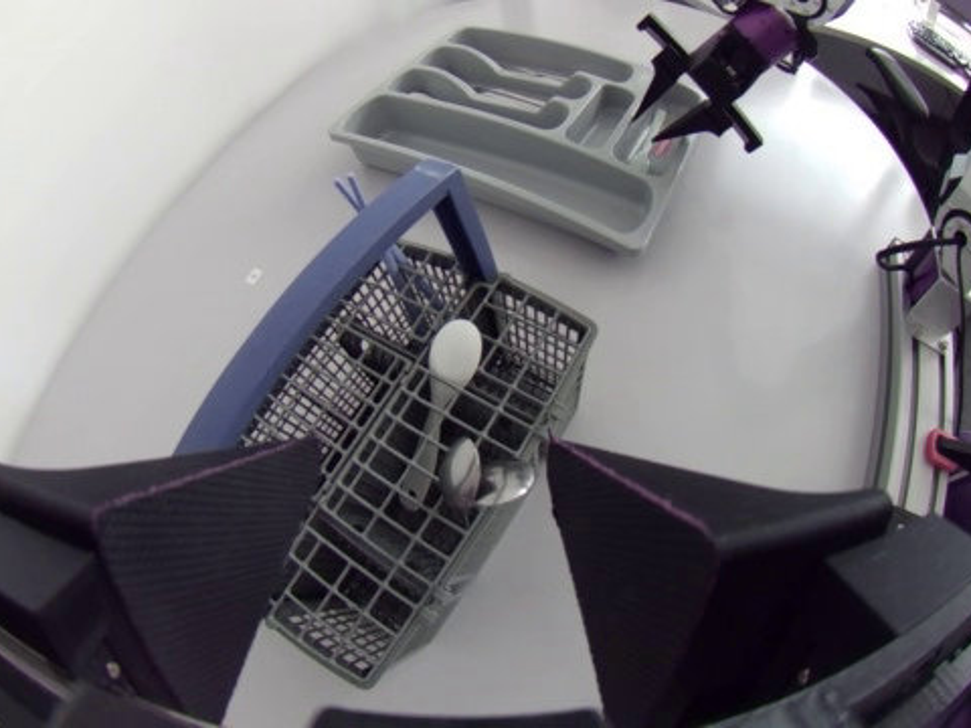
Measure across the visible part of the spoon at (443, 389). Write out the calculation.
Actual span: about 9.0 cm
Edges: (408, 495), (466, 320)
Span in the image = sqrt((466 - 408)^2 + (495 - 320)^2) = 184 px
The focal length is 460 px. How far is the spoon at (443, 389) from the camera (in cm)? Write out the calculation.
Depth = focal length * actual span / span in the image = 460 * 9.0 / 184 = 22.5 cm
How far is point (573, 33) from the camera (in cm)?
61.2
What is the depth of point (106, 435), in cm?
39.9
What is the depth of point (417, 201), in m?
0.166
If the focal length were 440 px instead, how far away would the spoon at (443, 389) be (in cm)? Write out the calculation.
Depth = focal length * actual span / span in the image = 440 * 9.0 / 184 = 21.5 cm
